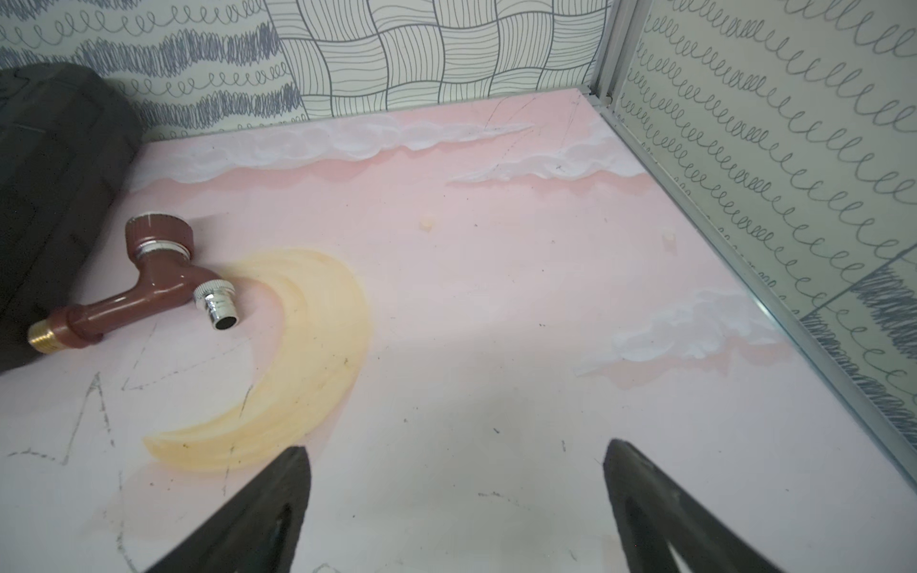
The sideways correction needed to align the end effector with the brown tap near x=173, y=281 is 19.4cm to the left.
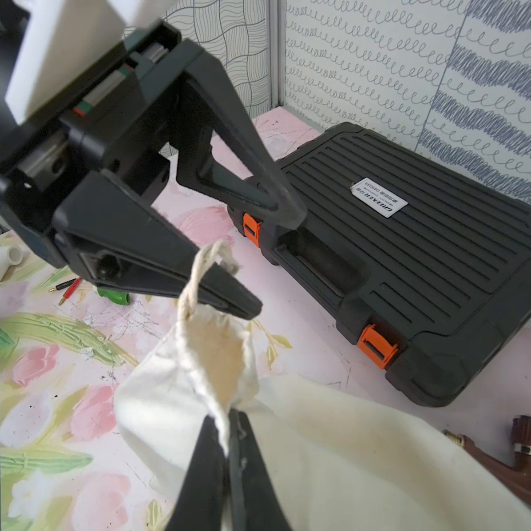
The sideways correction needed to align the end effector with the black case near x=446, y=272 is 25.1cm to the right.
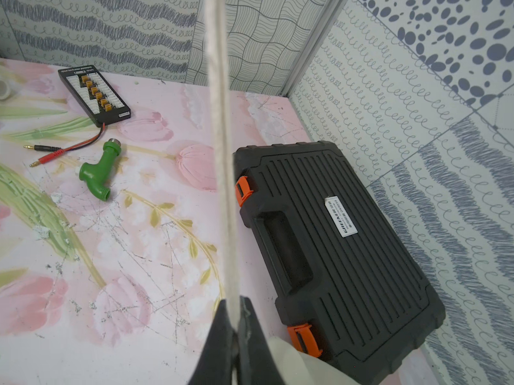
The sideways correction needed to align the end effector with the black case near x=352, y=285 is 17.6cm to the right.
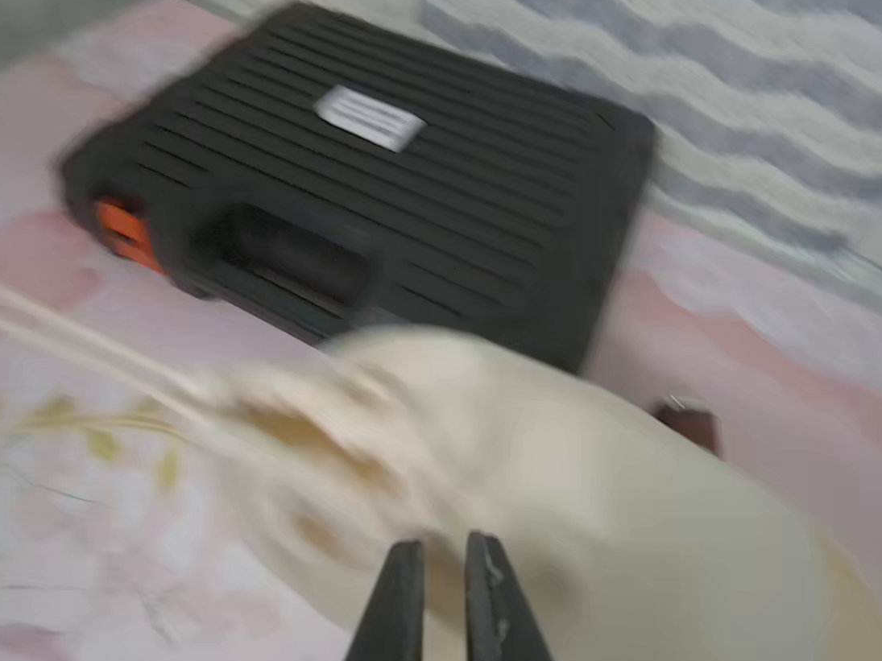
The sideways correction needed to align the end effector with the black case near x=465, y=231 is 1.3cm to the right.
